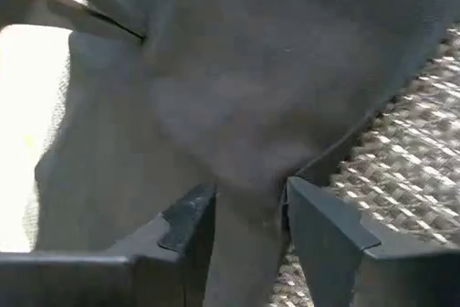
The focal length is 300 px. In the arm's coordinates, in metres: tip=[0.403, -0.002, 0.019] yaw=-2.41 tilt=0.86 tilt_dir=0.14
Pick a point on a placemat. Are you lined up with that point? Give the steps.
Placemat: pixel (435, 161)
Going straight down, the gripper lands at: (284, 191)
Offset right in the image ~ 0.051 m
Offset up in the image ~ 0.012 m
Image right, in the arm's axes = (cos(yaw), sin(yaw)) = (cos(-2.41), sin(-2.41)) = (-0.744, -0.668)
Image up, in the arm's axes = (-sin(yaw), cos(yaw)) = (0.668, -0.744)
Move = offset right * image right + offset up * image up = 0.051 * (-0.744, -0.668) + 0.012 * (0.668, -0.744) = (-0.030, -0.043) m
Target = tip + move = (0.403, -0.002) + (-0.030, -0.043) = (0.373, -0.045) m
Distance to move = sqrt((-0.030)**2 + (-0.043)**2) = 0.052 m
Lined up (within 0.02 m)? 0.052 >= 0.02, so no
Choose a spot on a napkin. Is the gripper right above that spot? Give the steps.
Napkin: pixel (247, 193)
Going straight down, the gripper lands at: (284, 191)
Offset right in the image ~ -0.018 m
Offset up in the image ~ -0.001 m
Image right, in the arm's axes = (cos(yaw), sin(yaw)) = (cos(-2.41), sin(-2.41)) = (-0.744, -0.668)
Image up, in the arm's axes = (-sin(yaw), cos(yaw)) = (0.668, -0.744)
Move = offset right * image right + offset up * image up = -0.018 * (-0.744, -0.668) + (-0.001) * (0.668, -0.744) = (0.013, 0.013) m
Target = tip + move = (0.403, -0.002) + (0.013, 0.013) = (0.416, 0.011) m
Distance to move = sqrt(0.013**2 + 0.013**2) = 0.018 m
Lined up (within 0.02 m)? 0.018 < 0.02, so yes
